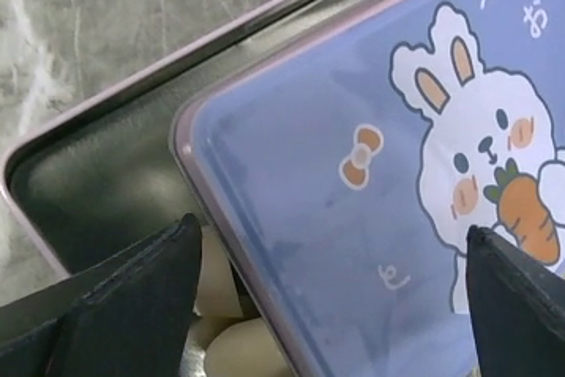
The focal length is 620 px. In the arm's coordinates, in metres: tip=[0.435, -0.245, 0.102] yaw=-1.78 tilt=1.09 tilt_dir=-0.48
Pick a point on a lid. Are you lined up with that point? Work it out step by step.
Lid: at (346, 163)
Spot straight below the gripper: (307, 237)
Offset right in the picture ≈ 0.012 m
Offset up in the picture ≈ 0.021 m
Picture right, in the arm's axes = (cos(yaw), sin(yaw)) = (cos(-1.78), sin(-1.78)) = (-0.208, -0.978)
Picture up, in the arm's axes = (-sin(yaw), cos(yaw)) = (0.978, -0.208)
Move = offset right × picture right + offset up × picture up = 0.012 × (-0.208, -0.978) + 0.021 × (0.978, -0.208) = (0.018, -0.016) m
Target = tip + move = (0.435, -0.245) + (0.018, -0.016) = (0.453, -0.261) m
Length of the move = √(0.018² + (-0.016)²) = 0.024 m
Lined up (within 0.02 m)? 0.024 ≥ 0.02, so no
